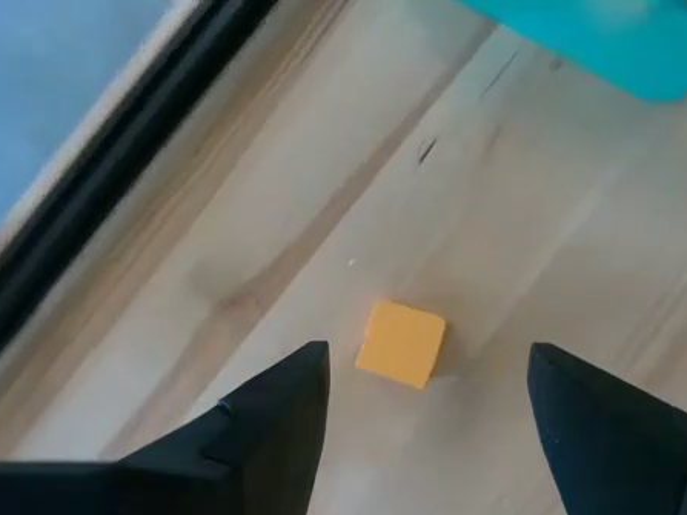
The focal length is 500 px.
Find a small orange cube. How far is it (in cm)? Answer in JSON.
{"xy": [401, 342], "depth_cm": 20.0}
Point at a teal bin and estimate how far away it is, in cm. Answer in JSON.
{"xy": [635, 37], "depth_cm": 18.8}
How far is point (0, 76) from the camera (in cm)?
122.7
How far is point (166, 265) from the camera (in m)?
0.244
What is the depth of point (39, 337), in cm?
24.9
